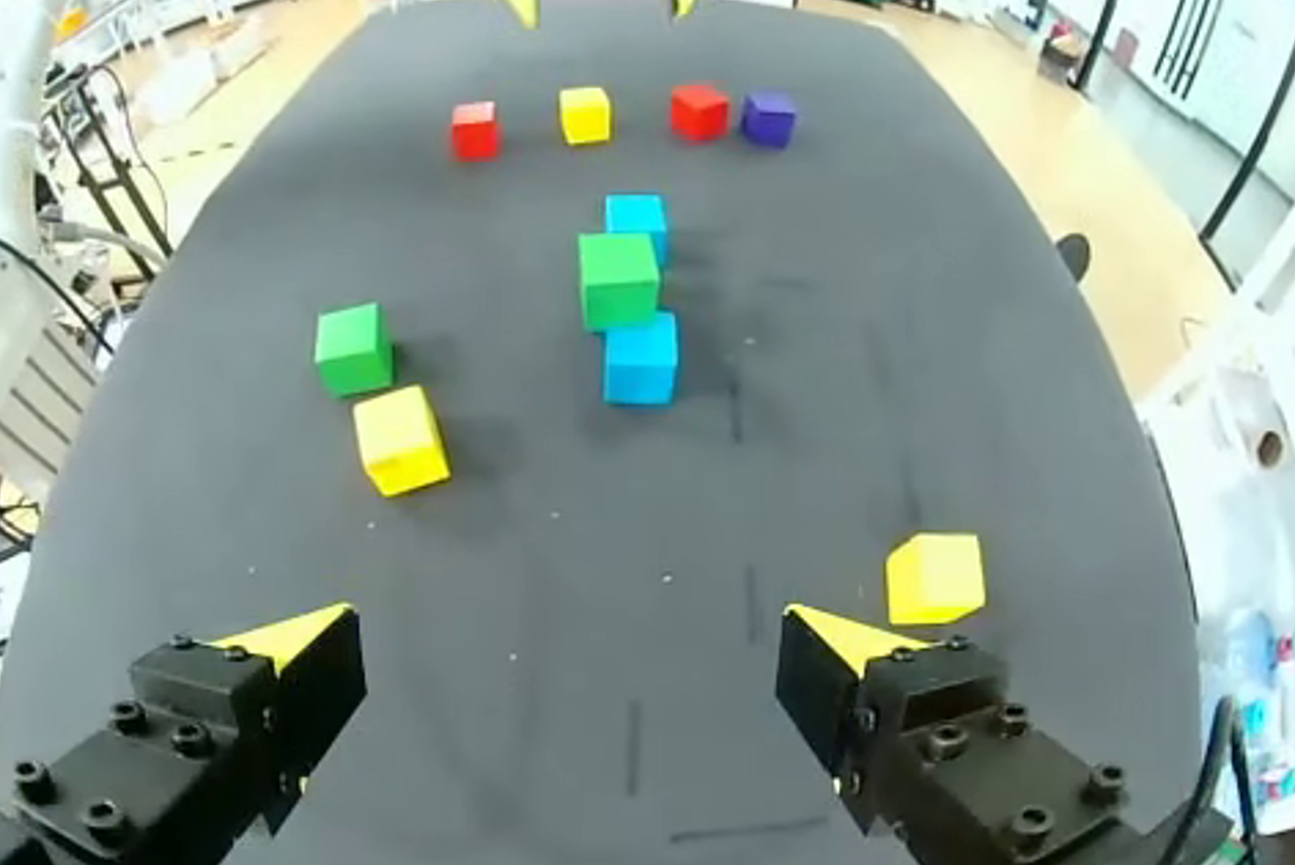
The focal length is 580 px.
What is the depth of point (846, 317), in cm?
29.3
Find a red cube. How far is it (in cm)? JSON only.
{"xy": [698, 108], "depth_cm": 36.0}
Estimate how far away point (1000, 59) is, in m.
2.687
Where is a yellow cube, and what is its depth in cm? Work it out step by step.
Pixel: (393, 424)
Edges: (384, 397), (414, 488)
Apparent span = √((414 - 384)² + (488 - 397)²) = 96 px
Actual span ≈ 4.0 cm
Depth = focal length × actual span / apparent span = 580 × 4.0 / 96 = 24.2 cm
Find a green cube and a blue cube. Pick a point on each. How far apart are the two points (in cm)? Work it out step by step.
Green cube: pixel (618, 264), depth ≈ 22.9 cm
Blue cube: pixel (637, 350), depth ≈ 24.2 cm
Difference in the image plane ≈ 3.4 cm
Depth difference = 24.2 - 22.9 = 1.3 cm
Straight-line distance = √(difference in the image plane² + depth difference²) = √(3.4² + 1.3²) = 3.6 cm
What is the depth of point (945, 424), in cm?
25.6
